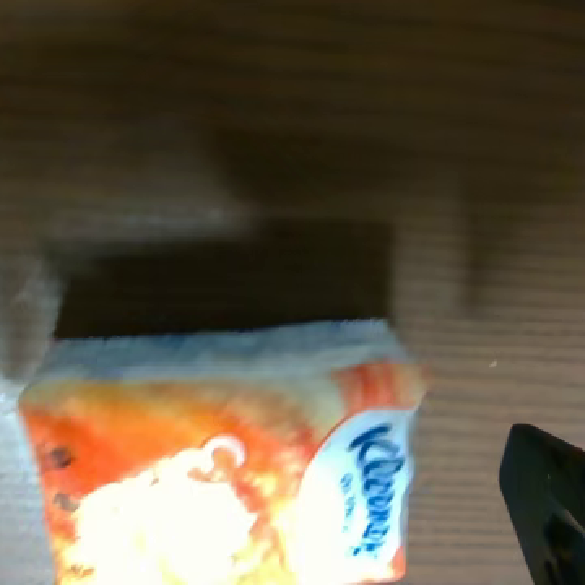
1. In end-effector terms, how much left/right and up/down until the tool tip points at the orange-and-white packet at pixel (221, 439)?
right by 0 mm and up by 8 mm
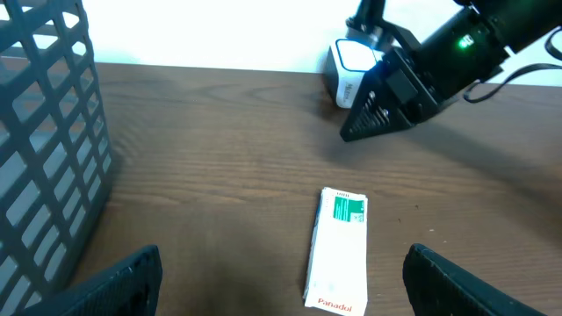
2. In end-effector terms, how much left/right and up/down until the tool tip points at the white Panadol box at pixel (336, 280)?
right by 49 mm and down by 138 mm
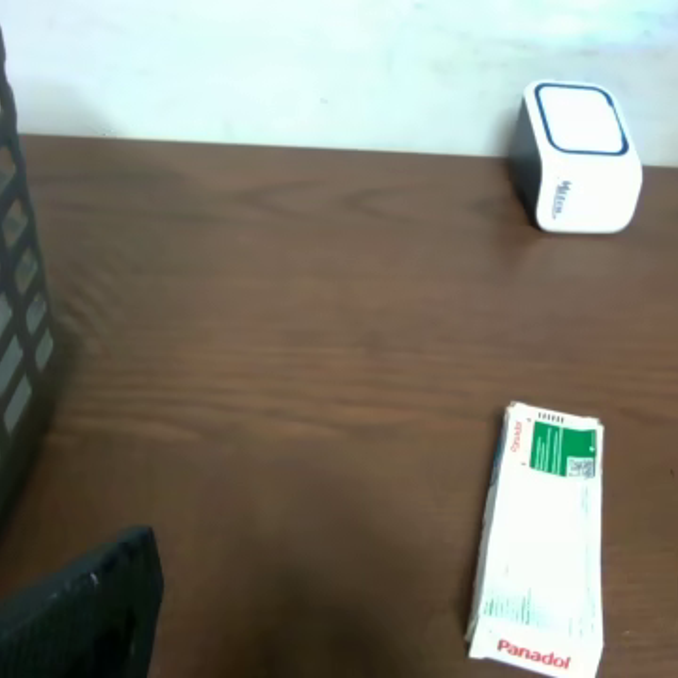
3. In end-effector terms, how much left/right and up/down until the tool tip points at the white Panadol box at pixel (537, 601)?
right by 49 mm and down by 138 mm
